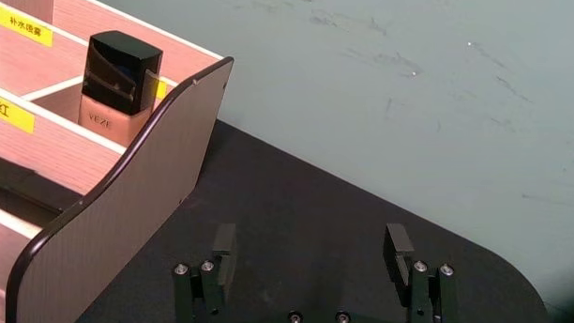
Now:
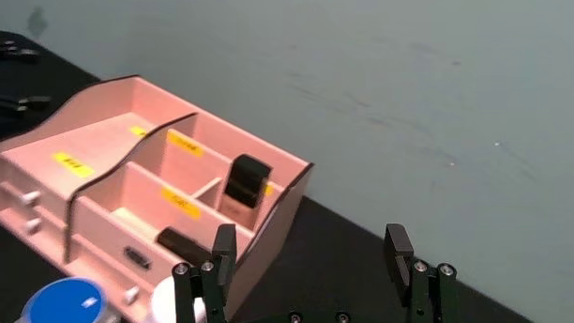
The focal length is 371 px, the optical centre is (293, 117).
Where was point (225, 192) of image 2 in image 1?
[84, 93]
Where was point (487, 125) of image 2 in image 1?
[458, 19]
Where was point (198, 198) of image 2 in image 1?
[36, 102]
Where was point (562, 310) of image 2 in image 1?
[524, 238]
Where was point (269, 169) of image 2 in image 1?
[156, 53]
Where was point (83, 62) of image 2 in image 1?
out of view
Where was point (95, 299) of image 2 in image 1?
out of view
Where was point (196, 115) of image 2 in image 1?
out of view
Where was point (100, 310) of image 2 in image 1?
out of view
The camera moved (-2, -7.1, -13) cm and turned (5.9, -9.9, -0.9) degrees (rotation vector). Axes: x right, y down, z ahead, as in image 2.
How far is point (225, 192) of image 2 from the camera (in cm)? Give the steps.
Match in image 1: (84, 93)
Lens distortion: small
With the camera's turn undone = (84, 93) rotated by (-5.9, 9.9, 0.9) degrees = (162, 129)
Parallax in x = 162 − 225 = -63 px
Pixels from centre = 162 − 293 = -131 px
Depth = (focal length × move right − pixels from centre × move ahead) / parallax = (371 × (-2) − (-131) × (-13)) / (-63) = (-742 − 1703) / (-63) = -2445 / (-63) = 38.8 cm
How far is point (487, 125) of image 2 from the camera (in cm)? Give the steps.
Match in image 1: (458, 19)
Lens distortion: small
With the camera's turn undone = (458, 19) rotated by (-5.9, 9.9, 0.9) degrees = (539, 55)
Parallax in y = 55 − 125 = -70 px
Pixels from centre = 55 − 117 = -62 px
Depth = (focal length × move down − pixels from centre × move ahead) / parallax = (371 × (-7.1) − (-62) × (-13)) / (-70) = (-2634.1 − 806) / (-70) = -3440.1 / (-70) = 49.1 cm
